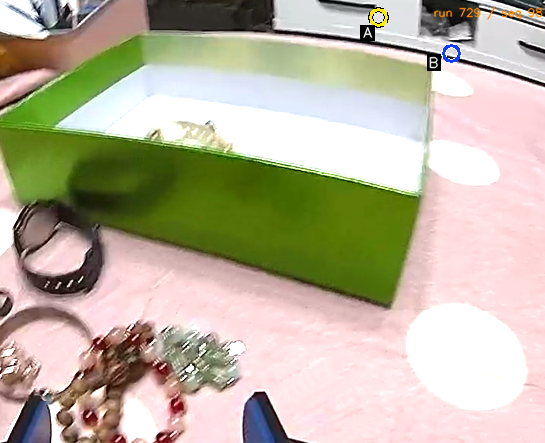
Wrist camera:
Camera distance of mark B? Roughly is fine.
175 cm.

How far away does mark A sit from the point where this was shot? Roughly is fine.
175 cm.

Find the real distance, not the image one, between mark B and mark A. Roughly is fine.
32 cm.

